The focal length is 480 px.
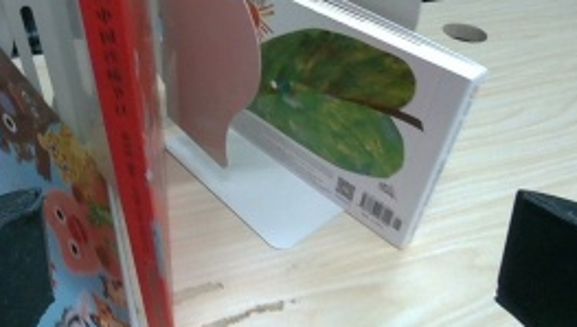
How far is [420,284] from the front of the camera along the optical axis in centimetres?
29.9

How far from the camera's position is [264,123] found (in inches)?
14.05

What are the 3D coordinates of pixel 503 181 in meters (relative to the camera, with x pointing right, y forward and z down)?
(0.162, 0.384, 0.014)

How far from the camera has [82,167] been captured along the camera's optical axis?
0.936 ft

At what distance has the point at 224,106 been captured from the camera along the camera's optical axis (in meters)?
0.292

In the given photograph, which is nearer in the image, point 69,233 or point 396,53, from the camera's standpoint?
point 69,233

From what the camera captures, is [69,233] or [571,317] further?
[69,233]

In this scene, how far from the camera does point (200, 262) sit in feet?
0.948

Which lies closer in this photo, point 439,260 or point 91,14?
point 91,14

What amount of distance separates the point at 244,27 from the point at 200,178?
5.29 inches

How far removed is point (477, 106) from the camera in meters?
0.460

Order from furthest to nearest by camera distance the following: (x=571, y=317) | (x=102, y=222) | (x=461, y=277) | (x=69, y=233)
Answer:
(x=461, y=277) → (x=102, y=222) → (x=69, y=233) → (x=571, y=317)

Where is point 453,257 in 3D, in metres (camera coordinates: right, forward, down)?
(0.104, 0.318, 0.061)

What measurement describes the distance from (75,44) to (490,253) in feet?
0.953

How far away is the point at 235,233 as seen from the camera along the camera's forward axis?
1.015ft

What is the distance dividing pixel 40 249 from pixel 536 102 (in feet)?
1.604

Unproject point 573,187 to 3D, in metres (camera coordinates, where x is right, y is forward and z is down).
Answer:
(0.214, 0.387, 0.019)

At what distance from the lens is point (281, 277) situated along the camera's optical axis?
28.9 cm

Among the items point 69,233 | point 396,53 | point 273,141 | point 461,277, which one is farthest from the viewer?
point 273,141

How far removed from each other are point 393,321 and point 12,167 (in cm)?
21.7

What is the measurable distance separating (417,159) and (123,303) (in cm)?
18.2

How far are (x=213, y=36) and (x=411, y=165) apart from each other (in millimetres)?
134

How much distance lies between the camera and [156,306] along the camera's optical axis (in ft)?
0.675
